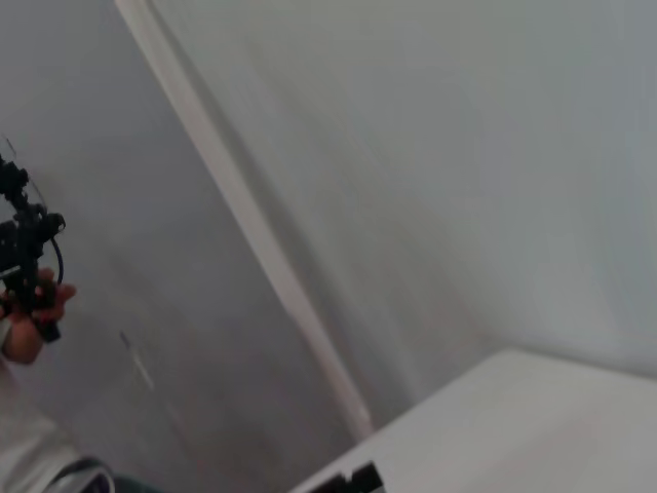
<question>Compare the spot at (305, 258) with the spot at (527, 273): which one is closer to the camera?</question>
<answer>The spot at (527, 273) is closer to the camera.</answer>
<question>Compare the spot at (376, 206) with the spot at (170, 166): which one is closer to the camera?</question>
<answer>The spot at (376, 206) is closer to the camera.</answer>
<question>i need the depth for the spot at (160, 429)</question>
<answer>1.30 m from the camera.</answer>
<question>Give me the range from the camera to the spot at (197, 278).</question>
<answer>Its depth is about 1.31 m.</answer>
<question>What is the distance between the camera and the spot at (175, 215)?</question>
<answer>Roughly 1.29 m from the viewpoint.</answer>
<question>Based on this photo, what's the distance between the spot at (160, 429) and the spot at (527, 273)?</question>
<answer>Somewhere around 0.91 m.</answer>
